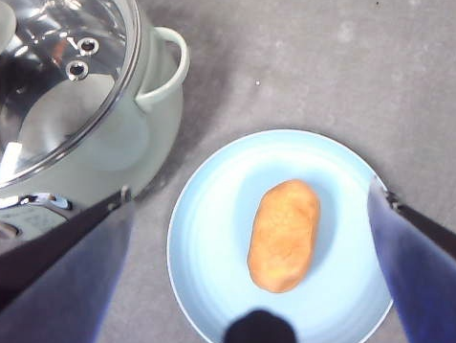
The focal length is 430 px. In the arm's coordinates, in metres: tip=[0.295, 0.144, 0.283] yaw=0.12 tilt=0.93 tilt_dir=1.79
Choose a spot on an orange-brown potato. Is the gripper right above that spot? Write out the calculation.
Orange-brown potato: pixel (285, 227)
Going straight down, the gripper lands at: (288, 314)
Gap right in the image ≈ 0.002 m
Gap up in the image ≈ 0.054 m
Image right, in the arm's axes = (cos(yaw), sin(yaw)) = (cos(0.12), sin(0.12)) = (0.993, 0.120)
Image up, in the arm's axes = (-sin(yaw), cos(yaw)) = (-0.120, 0.993)
Move = gap right × image right + gap up × image up = 0.002 × (0.993, 0.120) + 0.054 × (-0.120, 0.993) = (-0.004, 0.054) m
Goal = tip + move = (0.295, 0.144) + (-0.004, 0.054) = (0.291, 0.198) m
Distance to move = √((-0.004)² + 0.054²) = 0.054 m
Lined up (within 0.02 m)? 0.054 ≥ 0.02, so no
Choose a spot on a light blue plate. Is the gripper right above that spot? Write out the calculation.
Light blue plate: pixel (337, 306)
Going straight down, the gripper lands at: (288, 314)
Gap right in the image ≈ 0.041 m
Gap up in the image ≈ 0.006 m
Image right, in the arm's axes = (cos(yaw), sin(yaw)) = (cos(0.12), sin(0.12)) = (0.993, 0.120)
Image up, in the arm's axes = (-sin(yaw), cos(yaw)) = (-0.120, 0.993)
Move = gap right × image right + gap up × image up = 0.041 × (0.993, 0.120) + 0.006 × (-0.120, 0.993) = (0.040, 0.011) m
Goal = tip + move = (0.295, 0.144) + (0.040, 0.011) = (0.335, 0.155) m
Distance to move = √(0.040² + 0.011²) = 0.041 m
Lined up (within 0.02 m)? 0.041 ≥ 0.02, so no
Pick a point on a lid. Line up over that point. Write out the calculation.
Lid: pixel (30, 98)
Going straight down, the gripper lands at: (288, 314)
Gap right in the image ≈ -0.272 m
Gap up in the image ≈ 0.212 m
Image right, in the arm's axes = (cos(yaw), sin(yaw)) = (cos(0.12), sin(0.12)) = (0.993, 0.120)
Image up, in the arm's axes = (-sin(yaw), cos(yaw)) = (-0.120, 0.993)
Move = gap right × image right + gap up × image up = -0.272 × (0.993, 0.120) + 0.212 × (-0.120, 0.993) = (-0.296, 0.178) m
Goal = tip + move = (0.295, 0.144) + (-0.296, 0.178) = (-0.001, 0.322) m
Distance to move = √((-0.296)² + 0.178²) = 0.345 m
Lined up before moving (within 0.02 m)? 0.345 ≥ 0.02, so no
